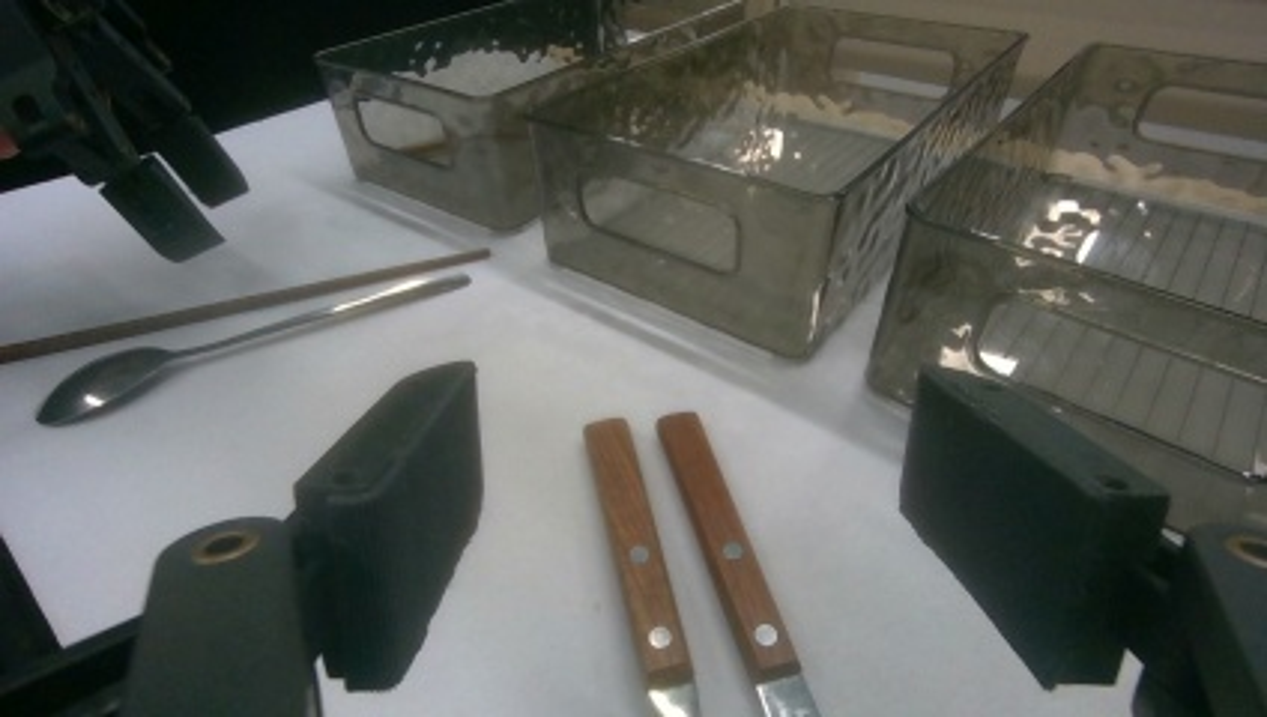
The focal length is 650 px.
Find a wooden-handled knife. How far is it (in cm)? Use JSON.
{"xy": [757, 628], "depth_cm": 17.5}
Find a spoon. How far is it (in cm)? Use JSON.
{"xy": [121, 371], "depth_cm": 27.2}
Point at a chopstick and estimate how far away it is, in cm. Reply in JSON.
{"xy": [124, 330], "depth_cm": 30.5}
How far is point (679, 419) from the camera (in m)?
0.24
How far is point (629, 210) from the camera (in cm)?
36.3
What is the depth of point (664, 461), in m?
0.23
